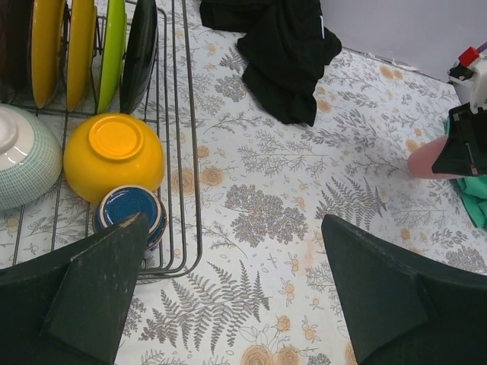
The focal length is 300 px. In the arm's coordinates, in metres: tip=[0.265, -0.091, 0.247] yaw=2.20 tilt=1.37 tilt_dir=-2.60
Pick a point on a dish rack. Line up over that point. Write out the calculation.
Dish rack: pixel (186, 152)
Spot straight below the gripper: (157, 284)
Gap right in the picture ≈ 0.016 m
Gap up in the picture ≈ 0.177 m
Picture right, in the arm's axes = (cos(yaw), sin(yaw)) = (cos(2.20), sin(2.20)) = (-0.589, 0.808)
Picture up, in the arm's axes = (-sin(yaw), cos(yaw)) = (-0.808, -0.589)
Move = gap right × picture right + gap up × picture up = 0.016 × (-0.589, 0.808) + 0.177 × (-0.808, -0.589) = (-0.152, -0.091) m
New position = tip + move = (0.265, -0.091) + (-0.152, -0.091) = (0.113, -0.182) m
Distance to move = √((-0.152)² + (-0.091)²) = 0.177 m
Lined up already (within 0.02 m)? 0.177 ≥ 0.02, so no
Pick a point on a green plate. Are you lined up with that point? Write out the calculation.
Green plate: pixel (112, 46)
Spot straight below the gripper: (157, 284)
Gap right in the picture ≈ -0.090 m
Gap up in the picture ≈ 0.197 m
Picture right, in the arm's axes = (cos(yaw), sin(yaw)) = (cos(2.20), sin(2.20)) = (-0.589, 0.808)
Picture up, in the arm's axes = (-sin(yaw), cos(yaw)) = (-0.808, -0.589)
Move = gap right × picture right + gap up × picture up = -0.090 × (-0.589, 0.808) + 0.197 × (-0.808, -0.589) = (-0.106, -0.189) m
New position = tip + move = (0.265, -0.091) + (-0.106, -0.189) = (0.159, -0.280) m
Distance to move = √((-0.106)² + (-0.189)²) = 0.217 m
Lined up (within 0.02 m)? 0.217 ≥ 0.02, so no
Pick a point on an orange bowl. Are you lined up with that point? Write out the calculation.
Orange bowl: pixel (114, 156)
Spot straight below the gripper: (157, 284)
Gap right in the picture ≈ -0.069 m
Gap up in the picture ≈ 0.104 m
Picture right, in the arm's axes = (cos(yaw), sin(yaw)) = (cos(2.20), sin(2.20)) = (-0.589, 0.808)
Picture up, in the arm's axes = (-sin(yaw), cos(yaw)) = (-0.808, -0.589)
Move = gap right × picture right + gap up × picture up = -0.069 × (-0.589, 0.808) + 0.104 × (-0.808, -0.589) = (-0.043, -0.117) m
New position = tip + move = (0.265, -0.091) + (-0.043, -0.117) = (0.222, -0.208) m
Distance to move = √((-0.043)² + (-0.117)²) = 0.125 m
Lined up (within 0.02 m)? 0.125 ≥ 0.02, so no
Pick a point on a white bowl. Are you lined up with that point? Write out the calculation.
White bowl: pixel (23, 156)
Spot straight below the gripper: (157, 284)
Gap right in the picture ≈ -0.147 m
Gap up in the picture ≈ 0.095 m
Picture right, in the arm's axes = (cos(yaw), sin(yaw)) = (cos(2.20), sin(2.20)) = (-0.589, 0.808)
Picture up, in the arm's axes = (-sin(yaw), cos(yaw)) = (-0.808, -0.589)
Move = gap right × picture right + gap up × picture up = -0.147 × (-0.589, 0.808) + 0.095 × (-0.808, -0.589) = (0.010, -0.175) m
New position = tip + move = (0.265, -0.091) + (0.010, -0.175) = (0.275, -0.266) m
Distance to move = √(0.010² + (-0.175)²) = 0.175 m
Lined up (within 0.02 m)? 0.175 ≥ 0.02, so no
